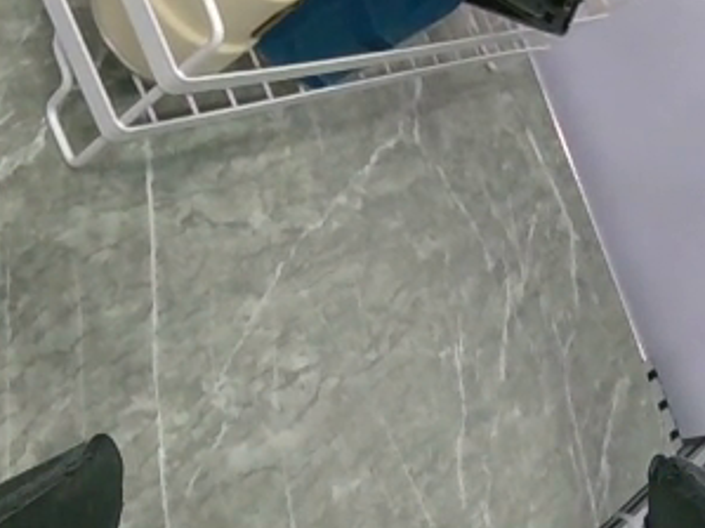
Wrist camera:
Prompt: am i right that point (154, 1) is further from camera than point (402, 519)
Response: no

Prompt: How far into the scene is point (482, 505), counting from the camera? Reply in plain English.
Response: That's 60.1 centimeters.

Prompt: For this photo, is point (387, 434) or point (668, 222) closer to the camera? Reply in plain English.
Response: Point (387, 434), by the look of it.

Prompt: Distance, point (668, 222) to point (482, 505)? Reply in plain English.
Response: Roughly 34.8 centimeters in a straight line.

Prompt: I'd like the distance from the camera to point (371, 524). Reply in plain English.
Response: Approximately 53.3 centimeters.

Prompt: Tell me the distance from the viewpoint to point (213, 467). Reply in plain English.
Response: 47.6 centimeters, roughly.

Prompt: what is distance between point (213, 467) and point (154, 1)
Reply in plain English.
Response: That's roughly 22.7 centimeters.

